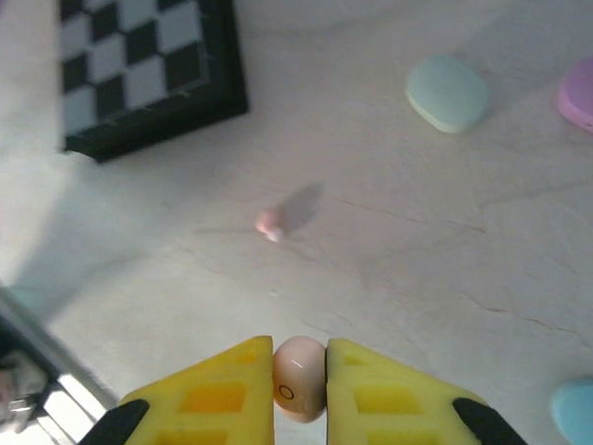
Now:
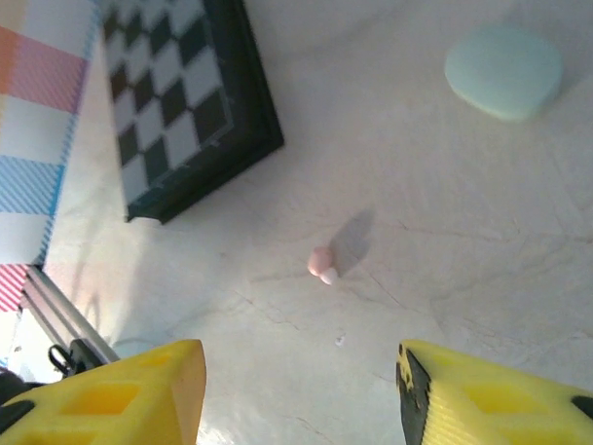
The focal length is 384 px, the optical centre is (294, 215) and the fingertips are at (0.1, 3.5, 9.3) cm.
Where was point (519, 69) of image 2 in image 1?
[460, 95]
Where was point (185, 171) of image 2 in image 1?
[146, 114]
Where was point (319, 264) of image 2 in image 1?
[268, 223]
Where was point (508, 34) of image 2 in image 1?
[458, 66]
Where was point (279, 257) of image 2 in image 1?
[227, 213]
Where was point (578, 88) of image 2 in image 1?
[493, 120]
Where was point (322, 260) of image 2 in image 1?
[271, 220]
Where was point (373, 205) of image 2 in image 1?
[324, 180]
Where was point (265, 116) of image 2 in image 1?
[234, 81]
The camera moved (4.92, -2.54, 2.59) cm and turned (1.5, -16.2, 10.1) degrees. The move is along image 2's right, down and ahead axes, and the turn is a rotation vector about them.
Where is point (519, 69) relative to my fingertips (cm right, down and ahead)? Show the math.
In image 1: (460, 95)
Lens distortion: small
With the camera's turn undone = (460, 95) rotated by (-1.5, 16.2, -10.1) degrees = (579, 43)
Shift in x = 579 - 519 = 60 px
Pixels from centre = 579 - 294 = 285 px
Depth = (focal length * move right - pixels from centre * move ahead) / shift = (384 * 4.92 - 285 * 2.59) / 60 = (1889.28 - 738.15) / 60 = 1151.13 / 60 = 19.2 cm
Right of the camera ≈ 11.4 cm
Down from the camera ≈ -7.4 cm
From the fingertips = (right, down, depth) - fingertips = (11.4, -7.4, 19.2) - (0.1, 3.5, 9.3) = (11.3, -10.9, 9.9) cm
Between the fingers? no
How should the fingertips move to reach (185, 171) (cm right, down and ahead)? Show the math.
In image 1: (146, 114)
Lens distortion: small
With the camera's turn undone = (146, 114) rotated by (-1.5, 16.2, -10.1) degrees = (248, 147)
Shift in x = 248 - 185 = 63 px
Pixels from centre = 248 - 294 = -46 px
Depth = (focal length * move right - pixels from centre * move ahead) / shift = (384 * 4.92 - (-46) * 2.59) / 63 = (1889.28 - (-119.14)) / 63 = 2008.42 / 63 = 31.9 cm
Right of the camera = (x - centre x) * depth / focal length = (185 - 294) * 31.9 / 384 = -9.1 cm
Down from the camera = (y - centre y) * depth / focal length = (171 - 215) * 31.9 / 384 = -3.7 cm
From the fingertips = (right, down, depth) - fingertips = (-9.1, -3.7, 31.9) - (0.1, 3.5, 9.3) = (-9.2, -7.2, 22.6) cm
Between the fingers? no
